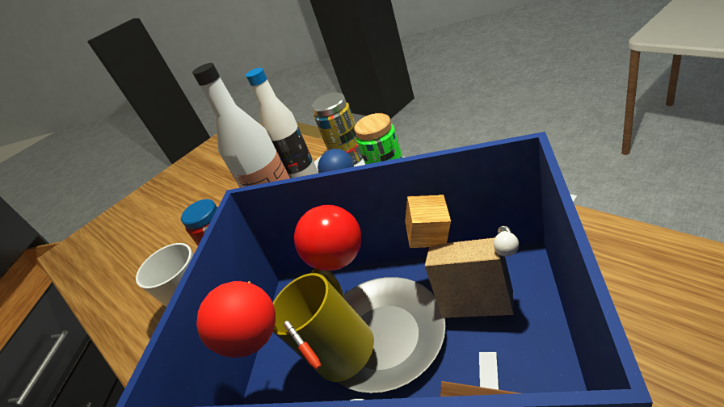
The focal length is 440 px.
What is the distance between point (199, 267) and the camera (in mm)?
496

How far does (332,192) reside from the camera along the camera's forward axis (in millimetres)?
563

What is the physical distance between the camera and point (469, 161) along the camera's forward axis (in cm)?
51.1

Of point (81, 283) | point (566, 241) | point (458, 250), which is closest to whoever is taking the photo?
point (566, 241)

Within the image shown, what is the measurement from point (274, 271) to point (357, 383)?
9.25 inches

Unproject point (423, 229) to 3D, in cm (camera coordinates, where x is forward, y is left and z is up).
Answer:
(48.9, -6.7, -2.9)

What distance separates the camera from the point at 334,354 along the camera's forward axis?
45.9 centimetres

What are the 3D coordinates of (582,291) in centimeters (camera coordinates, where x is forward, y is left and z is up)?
(37.7, -18.7, -7.5)

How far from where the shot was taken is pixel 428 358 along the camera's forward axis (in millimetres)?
488

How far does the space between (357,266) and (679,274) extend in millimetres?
395

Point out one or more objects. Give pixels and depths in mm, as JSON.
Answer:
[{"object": "bulb", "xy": [506, 242], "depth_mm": 442}, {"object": "jar", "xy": [377, 139], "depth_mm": 710}, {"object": "box", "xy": [469, 279], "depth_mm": 477}, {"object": "plate", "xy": [396, 332], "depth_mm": 541}]

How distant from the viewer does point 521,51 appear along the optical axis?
2642 millimetres

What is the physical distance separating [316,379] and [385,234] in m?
0.203

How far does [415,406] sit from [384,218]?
0.307 meters

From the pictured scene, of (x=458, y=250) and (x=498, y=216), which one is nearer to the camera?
(x=458, y=250)

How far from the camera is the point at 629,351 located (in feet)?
0.943

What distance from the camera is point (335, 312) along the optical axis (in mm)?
453

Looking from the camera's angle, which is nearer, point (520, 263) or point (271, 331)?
point (271, 331)
